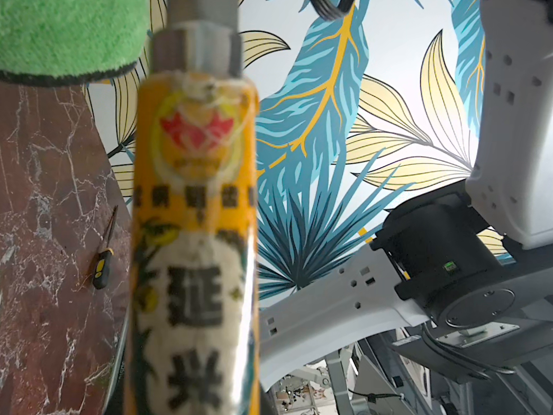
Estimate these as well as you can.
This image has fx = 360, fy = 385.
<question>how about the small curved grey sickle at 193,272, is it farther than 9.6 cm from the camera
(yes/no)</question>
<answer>no</answer>
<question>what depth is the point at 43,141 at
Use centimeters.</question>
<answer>approx. 34.4 cm</answer>
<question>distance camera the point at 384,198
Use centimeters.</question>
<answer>approx. 75.5 cm</answer>
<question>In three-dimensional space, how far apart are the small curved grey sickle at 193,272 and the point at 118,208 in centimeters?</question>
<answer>approx. 55.2 cm</answer>
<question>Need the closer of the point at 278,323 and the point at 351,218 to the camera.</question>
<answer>the point at 278,323</answer>
